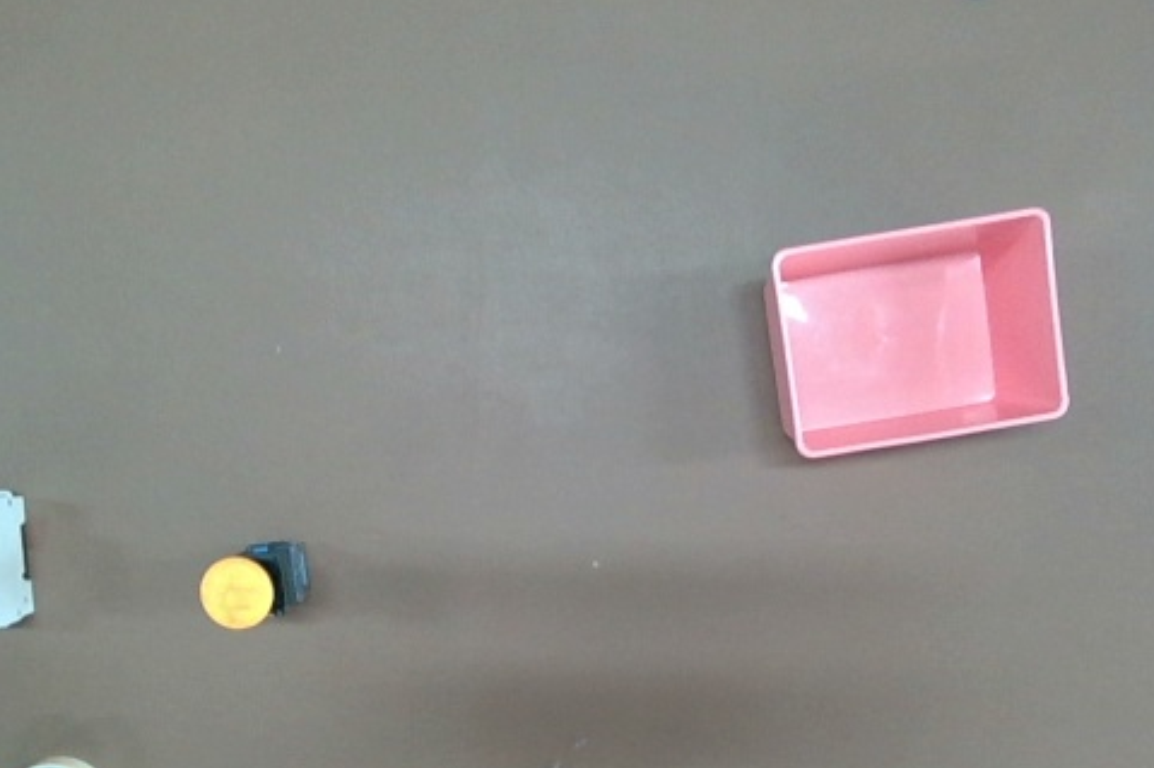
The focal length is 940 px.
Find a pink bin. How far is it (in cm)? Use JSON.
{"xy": [909, 335], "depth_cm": 55.0}
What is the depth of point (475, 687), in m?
0.58
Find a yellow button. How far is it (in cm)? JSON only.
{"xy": [234, 586], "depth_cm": 49.4}
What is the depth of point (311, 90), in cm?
53.9
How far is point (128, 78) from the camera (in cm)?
53.9
